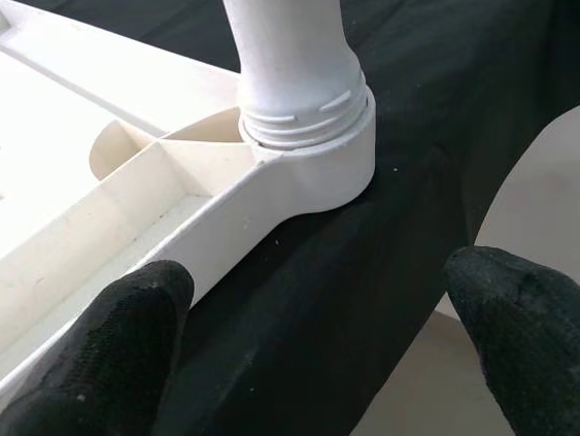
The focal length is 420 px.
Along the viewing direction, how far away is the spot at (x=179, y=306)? The camera is 89 mm from the spot at (x=179, y=306).
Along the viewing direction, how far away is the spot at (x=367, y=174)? The camera is 211 mm from the spot at (x=367, y=174).
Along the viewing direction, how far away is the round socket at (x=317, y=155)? The camera is 184 mm from the round socket at (x=317, y=155).
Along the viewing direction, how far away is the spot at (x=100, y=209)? The camera is 211 mm from the spot at (x=100, y=209).
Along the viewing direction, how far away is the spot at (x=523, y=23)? The camera is 313 mm from the spot at (x=523, y=23).
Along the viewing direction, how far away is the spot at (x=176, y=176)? The camera is 231 mm from the spot at (x=176, y=176).
